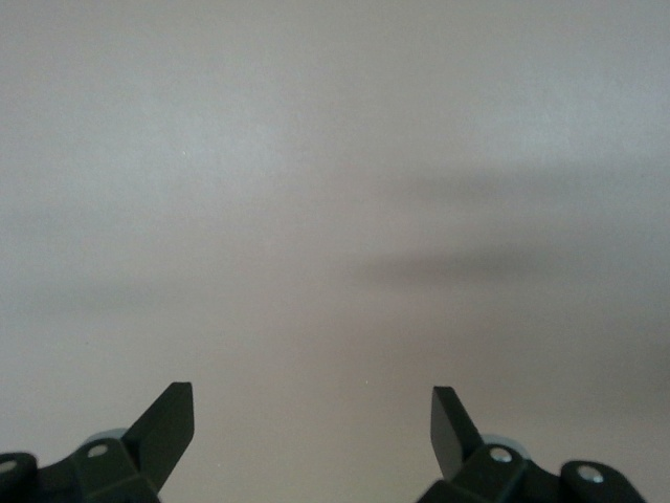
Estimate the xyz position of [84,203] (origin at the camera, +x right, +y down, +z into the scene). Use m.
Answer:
(-0.291, -0.060, 0.461)

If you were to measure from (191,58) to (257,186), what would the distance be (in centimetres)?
15.0

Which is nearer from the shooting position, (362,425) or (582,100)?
(582,100)

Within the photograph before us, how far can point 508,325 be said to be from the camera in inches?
19.03

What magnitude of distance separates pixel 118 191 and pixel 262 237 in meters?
0.17

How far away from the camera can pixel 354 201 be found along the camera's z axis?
0.46 m

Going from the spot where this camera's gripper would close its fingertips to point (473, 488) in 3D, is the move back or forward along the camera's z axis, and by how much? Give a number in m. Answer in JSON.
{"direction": "back", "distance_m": 0.076}

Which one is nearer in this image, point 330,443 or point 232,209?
point 232,209

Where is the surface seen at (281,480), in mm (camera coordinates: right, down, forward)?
(-75, 296, 532)

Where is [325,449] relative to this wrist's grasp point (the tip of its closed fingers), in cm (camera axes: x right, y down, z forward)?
(-0.7, 18.7, 35.7)

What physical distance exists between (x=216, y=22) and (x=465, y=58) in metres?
0.26

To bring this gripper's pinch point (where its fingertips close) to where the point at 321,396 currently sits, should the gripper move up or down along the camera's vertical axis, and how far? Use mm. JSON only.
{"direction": "down", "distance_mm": 113}

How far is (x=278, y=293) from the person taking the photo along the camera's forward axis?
0.48 m

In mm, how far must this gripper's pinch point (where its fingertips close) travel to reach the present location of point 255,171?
337

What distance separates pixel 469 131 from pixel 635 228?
22.3 cm

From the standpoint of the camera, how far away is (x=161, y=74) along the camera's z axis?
432mm

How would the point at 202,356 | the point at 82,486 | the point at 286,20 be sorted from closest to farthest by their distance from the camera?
the point at 82,486
the point at 286,20
the point at 202,356

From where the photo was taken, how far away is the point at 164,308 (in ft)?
1.59

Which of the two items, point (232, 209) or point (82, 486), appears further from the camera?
point (232, 209)

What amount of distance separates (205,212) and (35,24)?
258 mm

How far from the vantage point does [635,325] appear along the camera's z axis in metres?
0.48

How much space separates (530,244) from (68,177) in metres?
0.53

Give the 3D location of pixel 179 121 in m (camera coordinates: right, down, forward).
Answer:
(-0.174, -0.147, 0.441)

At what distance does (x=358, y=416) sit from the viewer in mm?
511

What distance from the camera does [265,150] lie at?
1.465 ft

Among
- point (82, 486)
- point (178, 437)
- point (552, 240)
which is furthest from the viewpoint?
point (552, 240)

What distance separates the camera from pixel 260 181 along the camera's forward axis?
0.45 m
